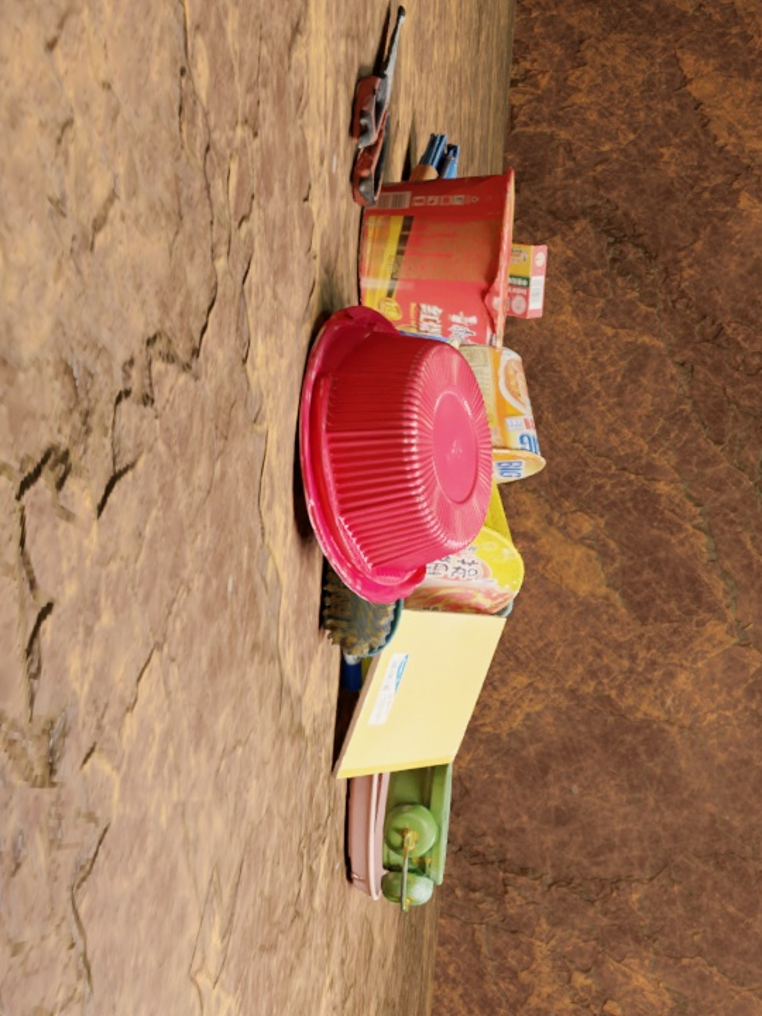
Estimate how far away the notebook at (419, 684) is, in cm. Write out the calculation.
Edge pixels: (335, 775), (504, 619)
Physical size ≈ 19.5 cm
Apparent size = √((504 - 335)² + (775 - 619)²) = 230 px
Focal length ≈ 1290 px
Depth = focal length × physical size / apparent size = 1290 × 19.5 / 230 = 109.4 cm
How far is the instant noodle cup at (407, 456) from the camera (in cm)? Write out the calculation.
Edge pixels: (374, 310), (374, 604)
Physical size ≈ 18.9 cm
Apparent size = 604 - 310 = 294 px
Depth = focal length × physical size / apparent size = 1290 × 18.9 / 294 = 82.9 cm
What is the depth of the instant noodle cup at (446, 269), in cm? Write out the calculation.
Edge pixels: (454, 178), (455, 345)
Physical size ≈ 12.8 cm
Apparent size = √((455 - 454)² + (345 - 178)²) = 167 px
Depth = focal length × physical size / apparent size = 1290 × 12.8 / 167 = 98.9 cm
